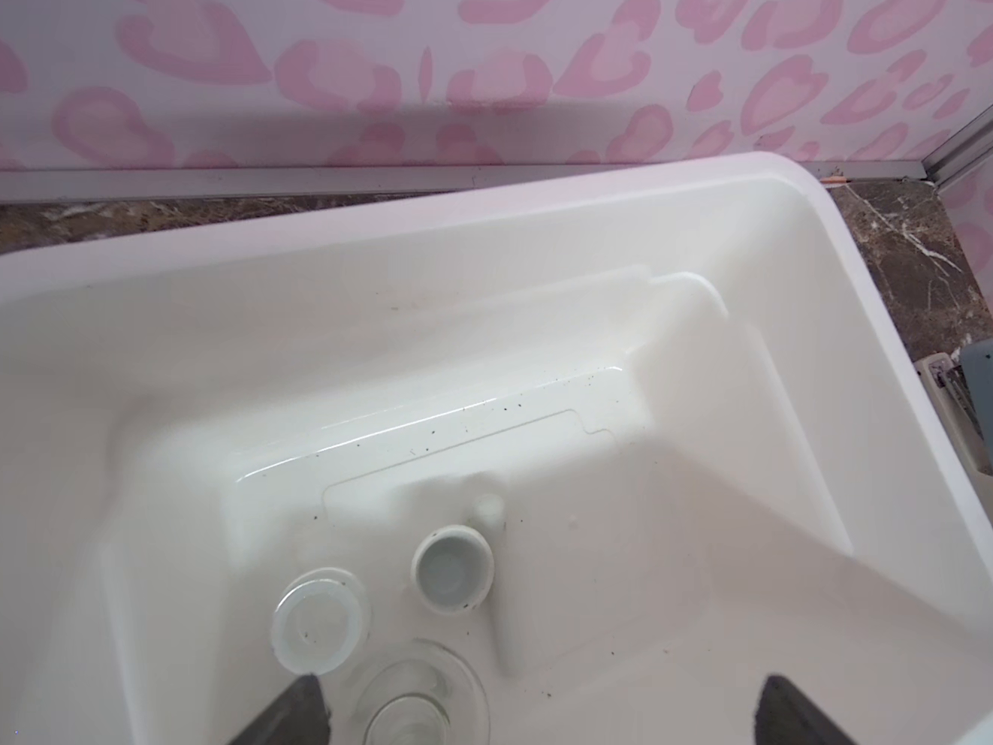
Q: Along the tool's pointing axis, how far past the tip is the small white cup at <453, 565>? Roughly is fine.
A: Approximately 0.15 meters
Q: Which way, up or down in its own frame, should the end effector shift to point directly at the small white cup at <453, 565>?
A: Down
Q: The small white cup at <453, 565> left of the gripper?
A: Yes
